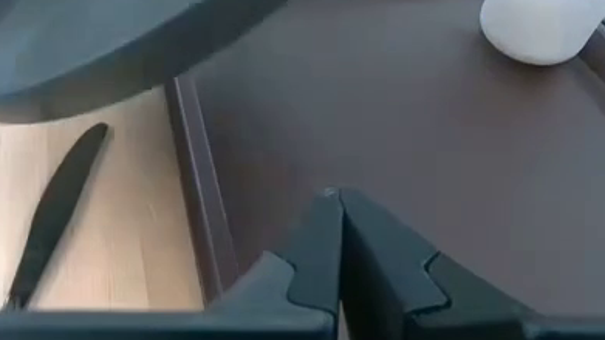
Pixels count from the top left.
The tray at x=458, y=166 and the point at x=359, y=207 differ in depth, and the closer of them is the point at x=359, y=207.
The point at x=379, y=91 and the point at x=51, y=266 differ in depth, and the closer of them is the point at x=51, y=266.
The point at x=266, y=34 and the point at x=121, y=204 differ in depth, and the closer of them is the point at x=121, y=204.
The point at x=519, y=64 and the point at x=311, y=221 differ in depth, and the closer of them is the point at x=311, y=221.
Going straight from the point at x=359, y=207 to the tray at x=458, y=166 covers 253 mm.
